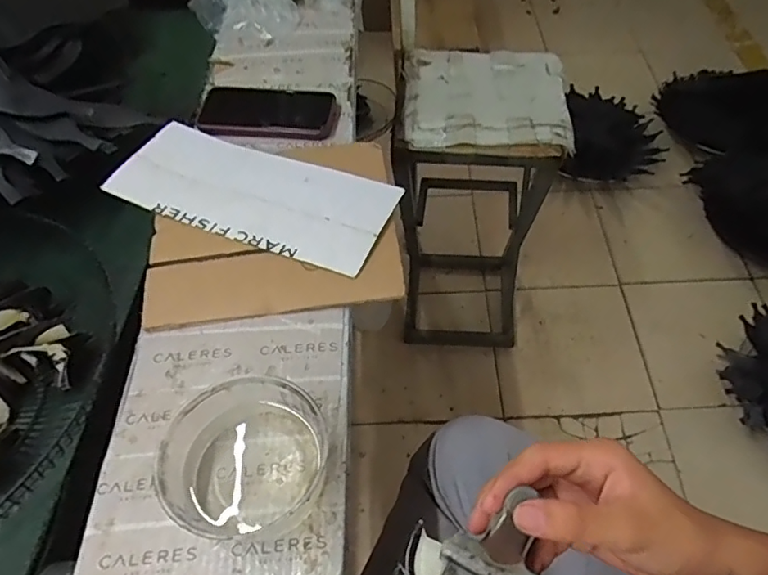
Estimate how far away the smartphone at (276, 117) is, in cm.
66.1
